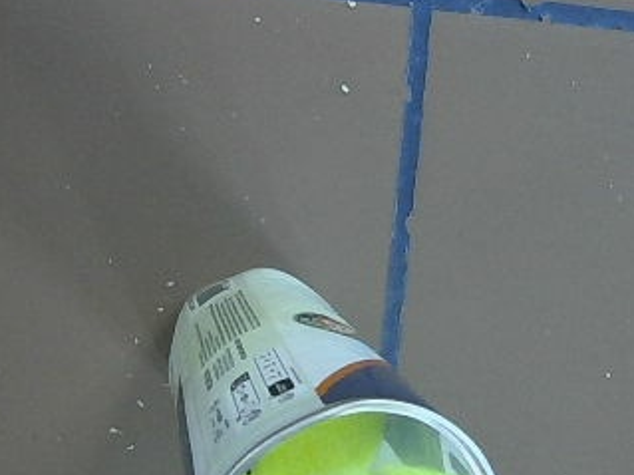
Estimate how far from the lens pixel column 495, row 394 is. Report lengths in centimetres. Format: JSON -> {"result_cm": 45.4}
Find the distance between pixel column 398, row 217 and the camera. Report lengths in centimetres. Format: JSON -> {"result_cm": 43.1}
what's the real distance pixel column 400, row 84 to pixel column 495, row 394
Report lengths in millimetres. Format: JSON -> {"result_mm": 159}
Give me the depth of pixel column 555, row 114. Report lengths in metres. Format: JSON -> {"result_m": 0.438}
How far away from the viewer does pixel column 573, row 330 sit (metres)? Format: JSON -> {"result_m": 0.457}
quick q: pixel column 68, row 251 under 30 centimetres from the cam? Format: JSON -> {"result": false}
